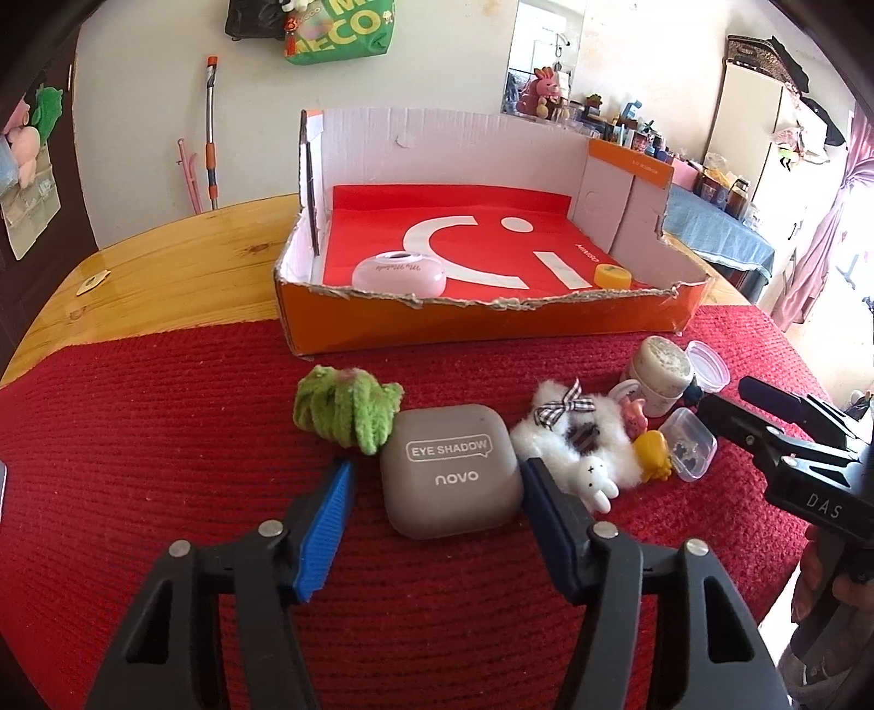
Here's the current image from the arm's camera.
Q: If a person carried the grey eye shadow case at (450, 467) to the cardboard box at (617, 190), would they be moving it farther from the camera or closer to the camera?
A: Farther
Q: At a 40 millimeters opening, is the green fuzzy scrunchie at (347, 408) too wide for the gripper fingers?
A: No
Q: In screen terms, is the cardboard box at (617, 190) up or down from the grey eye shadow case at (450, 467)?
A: Up
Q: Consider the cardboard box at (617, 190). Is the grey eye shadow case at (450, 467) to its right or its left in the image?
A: Left
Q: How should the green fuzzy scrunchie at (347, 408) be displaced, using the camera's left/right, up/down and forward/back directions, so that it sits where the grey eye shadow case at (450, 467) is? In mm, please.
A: 34 millimeters right, 19 millimeters down and 0 millimeters forward
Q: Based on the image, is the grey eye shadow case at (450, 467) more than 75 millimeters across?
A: No
